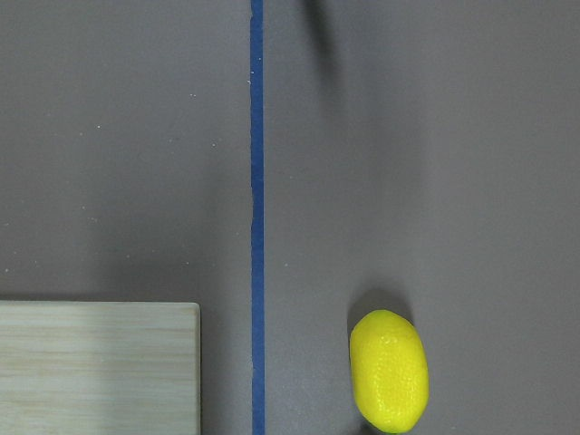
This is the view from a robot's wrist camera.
How far is the spot at pixel 485,278 away from the lemon at 389,371?
Approximately 110 mm
How far is the spot at pixel 36,336 away from the spot at pixel 370,412?
Approximately 253 mm
How far is the spot at pixel 50,201 away from the spot at pixel 10,119?
Approximately 73 mm
How far is the spot at pixel 291,134 away from the spot at pixel 138,416?
Approximately 244 mm
From the camera, how far is the spot at pixel 485,278?
Approximately 324 mm
